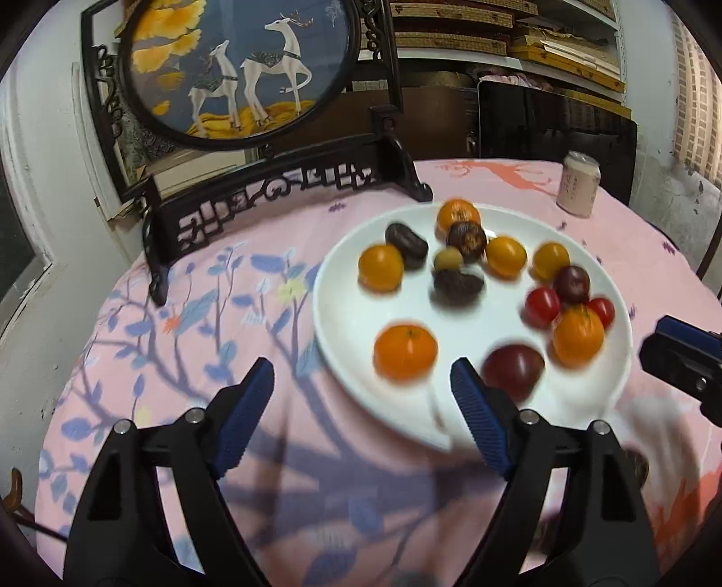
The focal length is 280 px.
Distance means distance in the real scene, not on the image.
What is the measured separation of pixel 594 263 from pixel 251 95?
41.0cm

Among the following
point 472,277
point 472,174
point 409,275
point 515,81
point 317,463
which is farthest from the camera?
point 515,81

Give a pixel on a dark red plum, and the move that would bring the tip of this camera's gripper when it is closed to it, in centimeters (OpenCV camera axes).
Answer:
[515, 368], offset (8.1, 0.8, -0.6)

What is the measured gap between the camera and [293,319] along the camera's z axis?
0.729 feet

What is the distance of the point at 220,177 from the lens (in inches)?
11.74

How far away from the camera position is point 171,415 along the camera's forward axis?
16.1 cm

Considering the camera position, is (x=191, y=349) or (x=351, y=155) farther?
(x=351, y=155)

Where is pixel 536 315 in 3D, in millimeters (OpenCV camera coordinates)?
(128, 21, 173)

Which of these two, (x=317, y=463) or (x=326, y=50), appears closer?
(x=317, y=463)

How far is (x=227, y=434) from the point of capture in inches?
2.68

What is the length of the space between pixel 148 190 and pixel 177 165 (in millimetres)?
958

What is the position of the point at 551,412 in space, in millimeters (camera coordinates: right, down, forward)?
(119, 79, 130)

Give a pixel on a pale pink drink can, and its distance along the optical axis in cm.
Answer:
[579,183], 28.9 cm

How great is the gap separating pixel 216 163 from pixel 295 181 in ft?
2.79

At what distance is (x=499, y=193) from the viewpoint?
15.02 inches

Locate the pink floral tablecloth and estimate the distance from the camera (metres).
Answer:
(181, 361), 0.202 metres

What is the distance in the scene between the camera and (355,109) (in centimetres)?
90.3

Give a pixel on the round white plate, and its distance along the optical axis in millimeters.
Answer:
(352,361), 163 millimeters

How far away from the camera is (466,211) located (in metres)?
0.25

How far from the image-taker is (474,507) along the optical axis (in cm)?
10.5

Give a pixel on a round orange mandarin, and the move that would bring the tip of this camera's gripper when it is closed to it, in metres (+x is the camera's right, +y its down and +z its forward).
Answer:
[405, 353], offset (0.025, 0.003, 0.021)

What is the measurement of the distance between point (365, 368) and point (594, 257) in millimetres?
294
